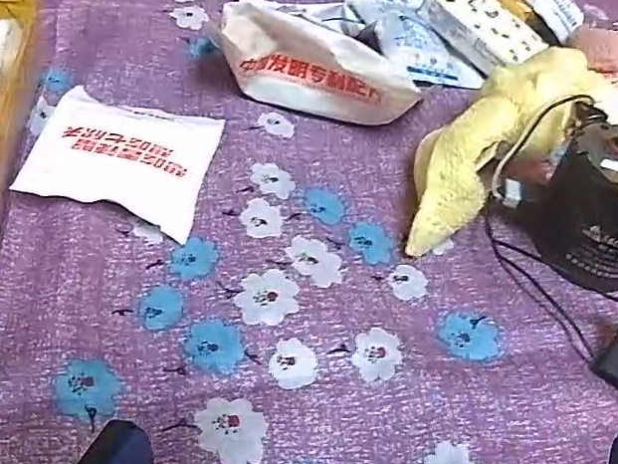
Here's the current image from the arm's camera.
To reach the black motor, which way would the white bag near <319, 65> need to slide across the image, right or left?
Right
Going by the photo, to move the yellow cloth near <490, 140> to where the white bag near <319, 65> is, would you go right or left?
Left
In the image, to move the black motor to the white bag near <319, 65>, is the direction down or up?
Up
Relative to the white bag near <319, 65>, is the yellow cloth near <490, 140> up or down in the image?
Down
